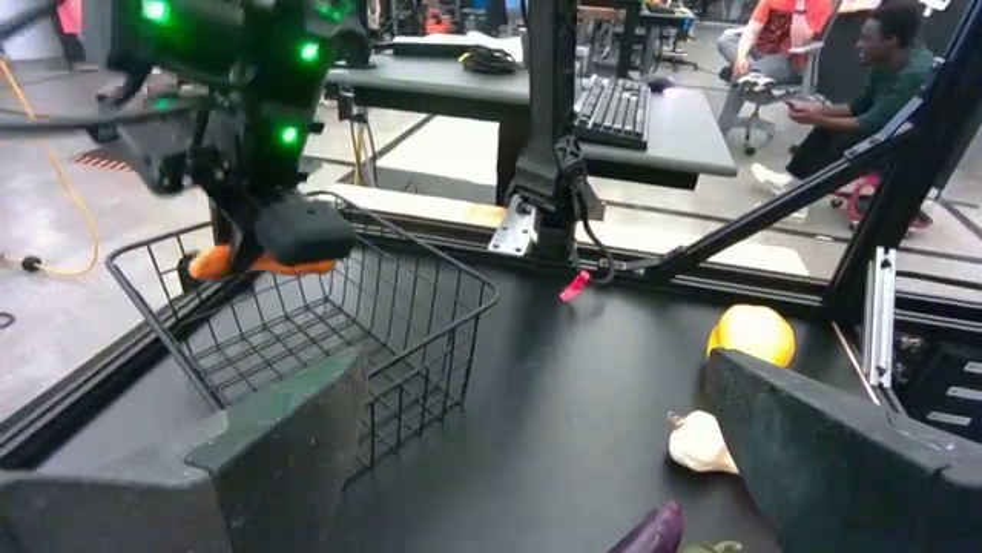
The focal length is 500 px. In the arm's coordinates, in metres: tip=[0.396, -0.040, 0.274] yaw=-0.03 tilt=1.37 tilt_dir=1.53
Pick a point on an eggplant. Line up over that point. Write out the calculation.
Eggplant: at (660, 530)
Where the gripper would land: below the picture
Gap right in the picture ≈ 0.123 m
Gap up in the picture ≈ 0.118 m
Picture right, in the arm's axes = (cos(yaw), sin(yaw)) = (cos(-0.03), sin(-0.03)) = (1.000, -0.030)
Picture up, in the arm's axes = (-sin(yaw), cos(yaw)) = (0.030, 1.000)
Move = gap right · picture right + gap up · picture up = 0.123 · (1.000, -0.030) + 0.118 · (0.030, 1.000) = (0.127, 0.114) m
Goal = tip + move = (0.396, -0.040) + (0.127, 0.114) = (0.523, 0.074) m
Length of the move = √(0.127² + 0.114²) = 0.171 m
Lined up before moving (within 0.02 m)? 0.171 ≥ 0.02, so no
